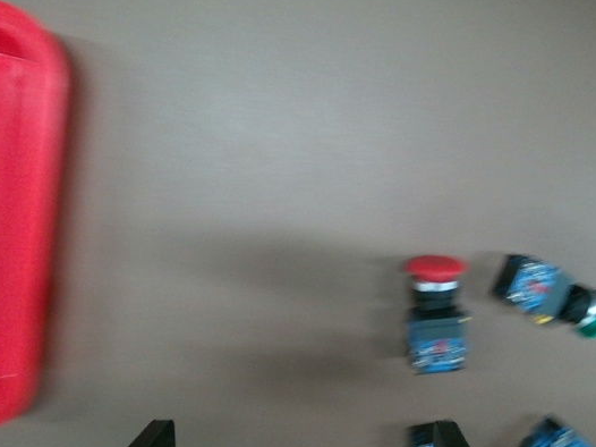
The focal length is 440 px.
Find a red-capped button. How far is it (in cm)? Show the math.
Position in the image: (428, 268)
Opposite edges: (406, 268), (466, 268)
Apparent size = 466 - 406 = 60 px
Actual size: about 4.0 cm
Depth = focal length * actual size / apparent size = 440 * 4.0 / 60 = 29.3 cm
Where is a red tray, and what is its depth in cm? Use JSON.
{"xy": [16, 61], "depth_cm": 27.5}
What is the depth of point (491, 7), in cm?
29.5
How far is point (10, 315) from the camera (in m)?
0.303
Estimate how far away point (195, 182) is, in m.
0.299
